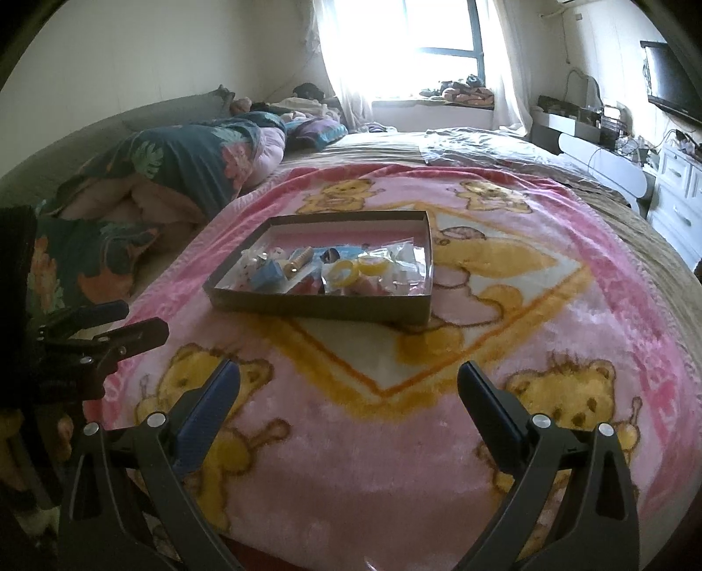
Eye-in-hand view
### Does the camera see the surface at (308, 245) from a shorter distance than the surface at (251, 392)? Yes or no?
no

### the depth at the surface at (564, 178), in centimeters?
64.8 centimeters

### the surface at (456, 429) or the surface at (440, 280) nearer to camera
the surface at (456, 429)

### What distance separates the surface at (442, 122) from the camera, in centimeters?
231.4 centimeters

### please estimate depth for the surface at (513, 374)
Measure in centimeters.
21.5 centimeters

